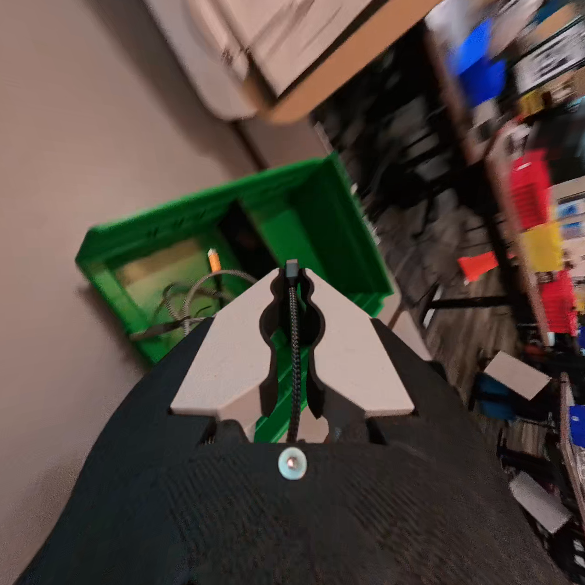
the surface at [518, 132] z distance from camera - 1.4 m
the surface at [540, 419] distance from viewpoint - 2.4 m
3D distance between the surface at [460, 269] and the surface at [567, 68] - 1.8 m
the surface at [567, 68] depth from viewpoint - 1.4 m
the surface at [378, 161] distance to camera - 1.9 m
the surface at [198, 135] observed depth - 0.3 m
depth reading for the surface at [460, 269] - 2.8 m
